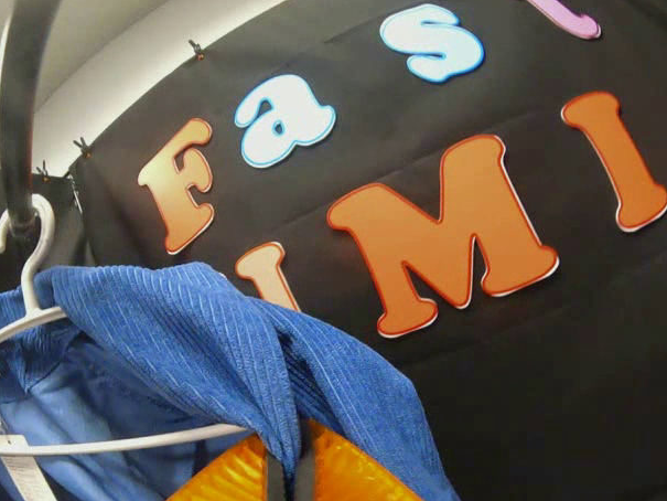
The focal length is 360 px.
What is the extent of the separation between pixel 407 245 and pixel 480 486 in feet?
2.14

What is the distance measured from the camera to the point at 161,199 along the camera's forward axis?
84.6 centimetres

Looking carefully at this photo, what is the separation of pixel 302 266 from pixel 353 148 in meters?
0.30

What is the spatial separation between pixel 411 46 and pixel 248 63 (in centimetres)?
43.9

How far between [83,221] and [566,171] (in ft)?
4.38

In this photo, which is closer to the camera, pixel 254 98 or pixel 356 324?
pixel 356 324

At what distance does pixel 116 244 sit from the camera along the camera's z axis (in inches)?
35.33

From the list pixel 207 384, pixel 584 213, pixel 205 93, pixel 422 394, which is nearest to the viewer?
pixel 207 384

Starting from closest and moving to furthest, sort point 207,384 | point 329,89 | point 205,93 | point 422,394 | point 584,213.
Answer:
point 207,384 → point 584,213 → point 422,394 → point 329,89 → point 205,93

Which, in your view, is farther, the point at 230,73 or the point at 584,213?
the point at 230,73

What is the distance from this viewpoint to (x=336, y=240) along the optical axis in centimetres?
70.0

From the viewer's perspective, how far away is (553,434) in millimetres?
543

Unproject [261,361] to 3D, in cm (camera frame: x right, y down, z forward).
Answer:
(-2.6, 4.6, 12.2)

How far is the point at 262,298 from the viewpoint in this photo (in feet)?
2.40

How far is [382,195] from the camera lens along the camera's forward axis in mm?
674

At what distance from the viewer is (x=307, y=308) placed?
712mm

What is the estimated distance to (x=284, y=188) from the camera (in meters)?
0.75

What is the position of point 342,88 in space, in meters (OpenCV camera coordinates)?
(0.031, -0.414, 0.722)

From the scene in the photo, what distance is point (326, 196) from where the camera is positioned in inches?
28.17

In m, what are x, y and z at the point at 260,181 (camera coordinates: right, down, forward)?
(-0.160, -0.178, 0.767)

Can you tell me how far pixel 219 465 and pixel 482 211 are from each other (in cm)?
62.7

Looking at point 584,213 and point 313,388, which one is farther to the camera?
point 584,213
